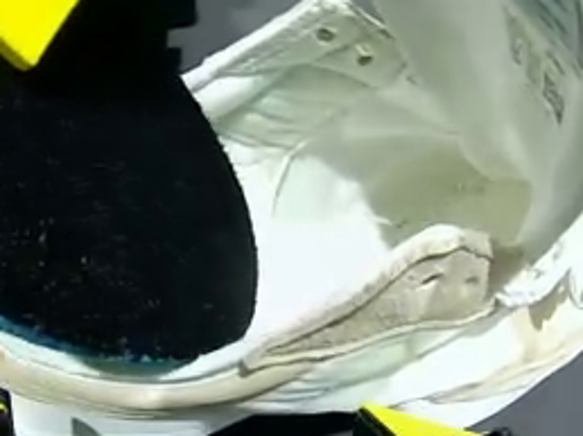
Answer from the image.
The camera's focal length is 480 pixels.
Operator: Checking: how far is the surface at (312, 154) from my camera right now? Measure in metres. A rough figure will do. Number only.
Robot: 0.16
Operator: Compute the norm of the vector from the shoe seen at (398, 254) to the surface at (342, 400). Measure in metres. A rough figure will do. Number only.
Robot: 0.06
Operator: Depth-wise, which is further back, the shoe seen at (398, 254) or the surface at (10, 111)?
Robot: shoe seen at (398, 254)
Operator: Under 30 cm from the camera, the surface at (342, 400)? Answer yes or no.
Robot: yes
